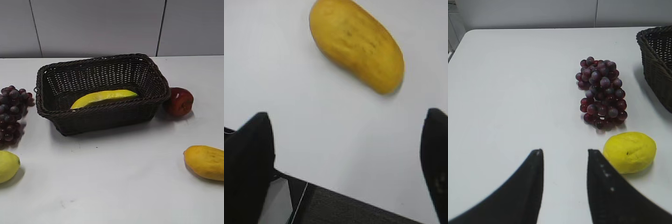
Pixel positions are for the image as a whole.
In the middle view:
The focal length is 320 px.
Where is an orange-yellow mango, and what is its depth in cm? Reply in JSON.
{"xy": [356, 43], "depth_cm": 29.5}
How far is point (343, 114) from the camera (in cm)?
33.8
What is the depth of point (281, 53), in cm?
34.0
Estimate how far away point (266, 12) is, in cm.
34.3
